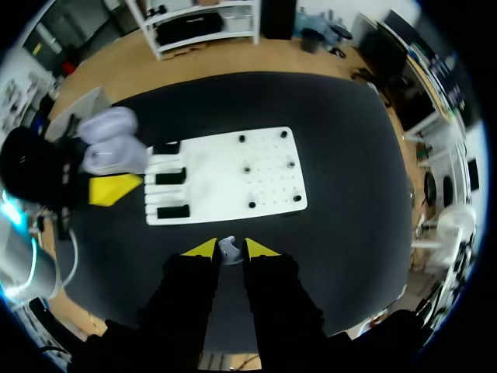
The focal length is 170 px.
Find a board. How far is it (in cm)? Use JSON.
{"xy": [226, 175], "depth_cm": 28.7}
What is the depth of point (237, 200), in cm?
27.9
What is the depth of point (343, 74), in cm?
127.1
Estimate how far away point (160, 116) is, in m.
0.33
